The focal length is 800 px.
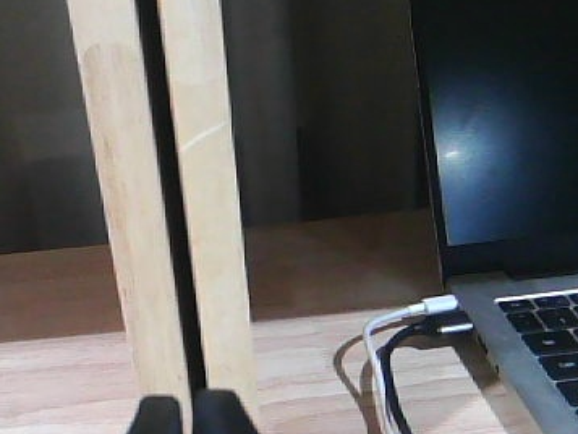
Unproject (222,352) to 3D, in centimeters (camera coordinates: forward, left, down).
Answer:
(24.3, 2.0, 4.1)

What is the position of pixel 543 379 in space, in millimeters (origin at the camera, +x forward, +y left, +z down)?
(367, -110, 71)

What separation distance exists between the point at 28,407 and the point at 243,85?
30.5cm

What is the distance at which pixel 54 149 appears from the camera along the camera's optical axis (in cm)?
63.0

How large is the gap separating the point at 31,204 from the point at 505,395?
406mm

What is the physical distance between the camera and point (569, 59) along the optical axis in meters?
0.47

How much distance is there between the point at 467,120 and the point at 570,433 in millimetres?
191

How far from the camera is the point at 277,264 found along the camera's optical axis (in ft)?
1.78

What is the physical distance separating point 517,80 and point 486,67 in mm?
18

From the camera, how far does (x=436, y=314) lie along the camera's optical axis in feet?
1.44

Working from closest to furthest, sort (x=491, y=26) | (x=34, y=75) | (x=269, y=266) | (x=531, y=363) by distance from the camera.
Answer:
(x=531, y=363)
(x=491, y=26)
(x=269, y=266)
(x=34, y=75)

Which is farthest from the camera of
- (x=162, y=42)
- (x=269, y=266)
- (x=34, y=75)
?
(x=34, y=75)

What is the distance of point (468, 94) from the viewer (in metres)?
0.46

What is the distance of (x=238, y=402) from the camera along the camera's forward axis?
0.11m

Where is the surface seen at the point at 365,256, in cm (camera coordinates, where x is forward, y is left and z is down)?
(54.2, -5.0, 2.7)

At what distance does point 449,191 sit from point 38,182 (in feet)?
1.10

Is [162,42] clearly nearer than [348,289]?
Yes

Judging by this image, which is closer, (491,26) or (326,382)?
(326,382)

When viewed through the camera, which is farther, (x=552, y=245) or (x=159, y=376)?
(x=552, y=245)

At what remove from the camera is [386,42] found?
593 mm

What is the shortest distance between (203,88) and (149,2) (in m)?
0.03

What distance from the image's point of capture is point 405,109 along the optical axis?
1.977 feet

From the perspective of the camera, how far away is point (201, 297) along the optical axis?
235mm
